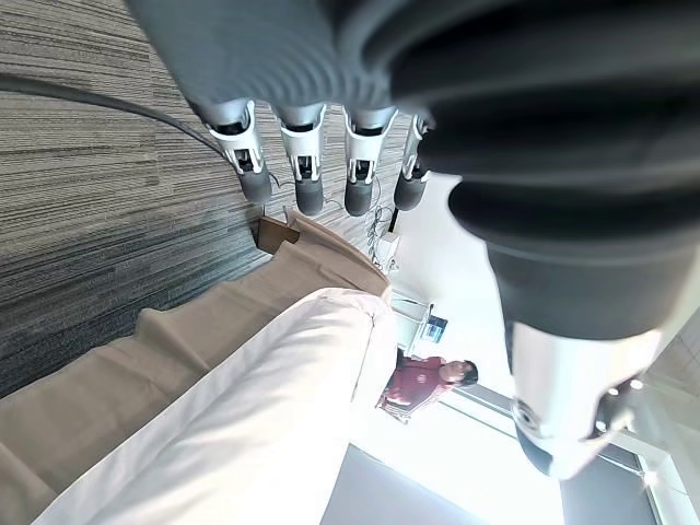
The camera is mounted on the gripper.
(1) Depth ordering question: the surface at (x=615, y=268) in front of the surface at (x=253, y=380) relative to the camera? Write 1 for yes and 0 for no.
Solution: 1
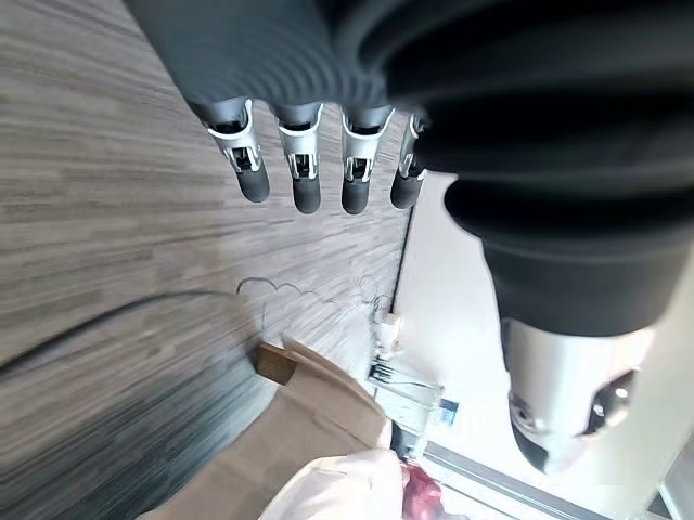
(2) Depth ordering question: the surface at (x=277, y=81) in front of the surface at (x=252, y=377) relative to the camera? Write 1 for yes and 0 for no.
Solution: 1
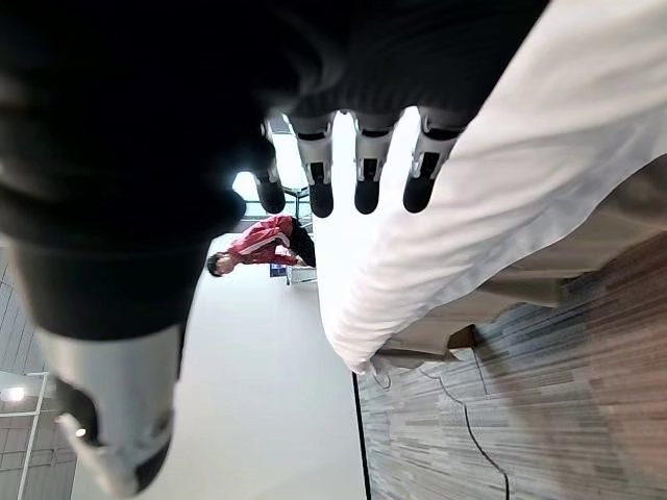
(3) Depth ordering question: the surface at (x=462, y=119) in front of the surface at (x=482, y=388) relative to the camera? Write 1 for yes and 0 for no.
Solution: 1
